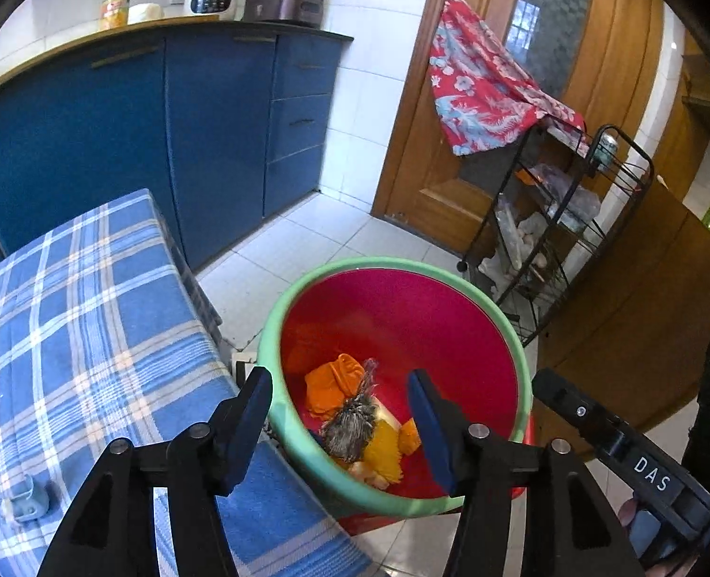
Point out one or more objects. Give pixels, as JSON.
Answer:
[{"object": "blue plaid cloth", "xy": [80, 329]}, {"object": "black wire rack", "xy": [562, 225]}, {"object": "steel wool scourer", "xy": [351, 426]}]

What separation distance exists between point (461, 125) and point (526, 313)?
719 millimetres

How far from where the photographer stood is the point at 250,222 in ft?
3.44

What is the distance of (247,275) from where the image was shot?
94.9 centimetres

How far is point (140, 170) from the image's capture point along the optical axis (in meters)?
0.50

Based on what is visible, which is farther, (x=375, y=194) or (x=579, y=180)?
(x=375, y=194)

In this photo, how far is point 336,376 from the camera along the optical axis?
0.41 metres

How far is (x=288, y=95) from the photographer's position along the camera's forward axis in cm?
82.3

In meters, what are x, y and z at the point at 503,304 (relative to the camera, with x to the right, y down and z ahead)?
(0.553, 0.055, 0.984)

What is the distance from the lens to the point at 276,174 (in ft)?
3.37

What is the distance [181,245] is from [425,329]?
75.8 cm

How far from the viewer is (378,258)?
30.5 centimetres

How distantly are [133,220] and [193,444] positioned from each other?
0.29 meters

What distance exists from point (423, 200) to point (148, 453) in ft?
4.17

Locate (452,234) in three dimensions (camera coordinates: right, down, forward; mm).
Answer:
(430, -238, 1229)

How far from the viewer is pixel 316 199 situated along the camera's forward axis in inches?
53.06

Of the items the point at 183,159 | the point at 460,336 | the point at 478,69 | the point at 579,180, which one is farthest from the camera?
the point at 478,69

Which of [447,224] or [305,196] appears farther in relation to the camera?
[305,196]
